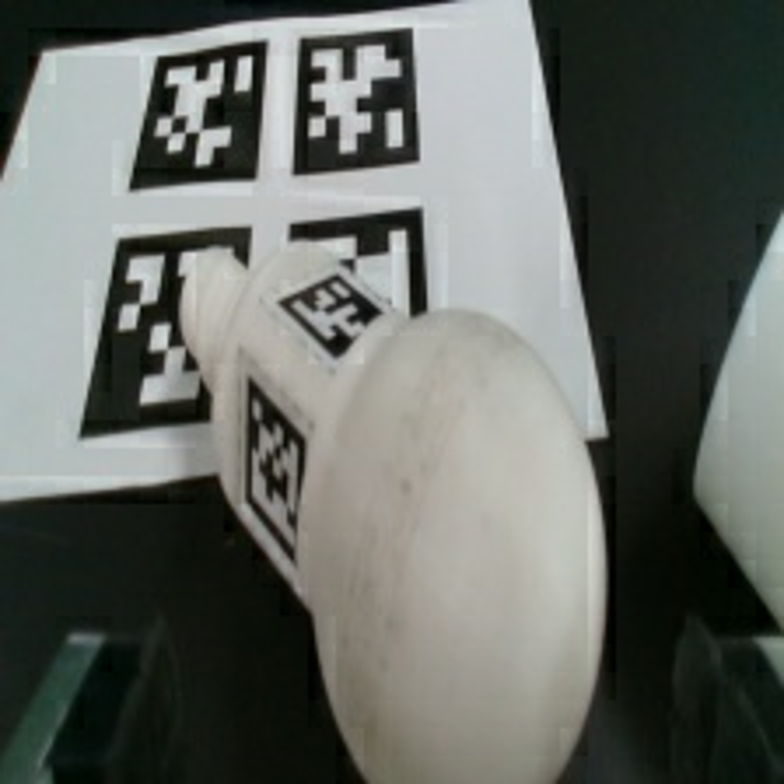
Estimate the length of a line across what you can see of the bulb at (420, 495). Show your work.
Physical size: about 6.5 cm
Edge pixels: (277, 565), (573, 422)
Size in pixels = sqrt((573 - 277)^2 + (565 - 422)^2) = 329 px
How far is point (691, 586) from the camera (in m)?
0.145
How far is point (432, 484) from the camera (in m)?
0.089
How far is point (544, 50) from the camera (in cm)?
22.7
